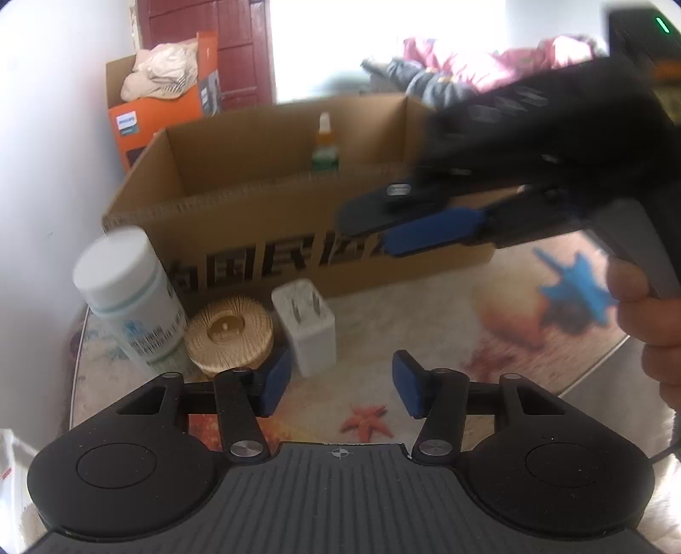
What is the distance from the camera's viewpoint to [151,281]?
0.144m

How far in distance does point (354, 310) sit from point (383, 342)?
0.115 ft

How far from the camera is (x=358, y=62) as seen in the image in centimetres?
168.7

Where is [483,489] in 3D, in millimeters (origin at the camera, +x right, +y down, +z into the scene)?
(27, 40, 47)

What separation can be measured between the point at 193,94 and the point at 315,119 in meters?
0.944

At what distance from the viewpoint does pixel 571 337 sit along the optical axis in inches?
8.42

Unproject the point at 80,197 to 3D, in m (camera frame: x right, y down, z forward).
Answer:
(-0.937, -0.301, 0.831)

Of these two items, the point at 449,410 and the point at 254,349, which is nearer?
the point at 449,410

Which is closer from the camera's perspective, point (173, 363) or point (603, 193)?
point (603, 193)

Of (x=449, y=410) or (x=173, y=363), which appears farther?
(x=173, y=363)

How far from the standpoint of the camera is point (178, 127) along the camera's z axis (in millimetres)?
290

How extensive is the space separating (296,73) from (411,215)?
1.999 m

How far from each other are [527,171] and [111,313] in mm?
192

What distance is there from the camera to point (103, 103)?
0.940 meters

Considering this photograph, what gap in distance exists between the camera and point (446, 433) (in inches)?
2.61

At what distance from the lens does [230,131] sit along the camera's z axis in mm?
315

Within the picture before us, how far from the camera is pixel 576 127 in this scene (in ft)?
0.200

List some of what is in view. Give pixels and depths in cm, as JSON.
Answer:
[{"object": "round golden disc", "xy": [230, 333], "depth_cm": 17.5}, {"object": "white plug charger", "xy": [304, 328], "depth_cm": 17.4}, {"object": "orange carton", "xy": [158, 111], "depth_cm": 94.9}, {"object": "white bottle", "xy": [128, 294], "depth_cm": 13.1}, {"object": "cardboard box", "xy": [256, 213], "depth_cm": 17.4}]
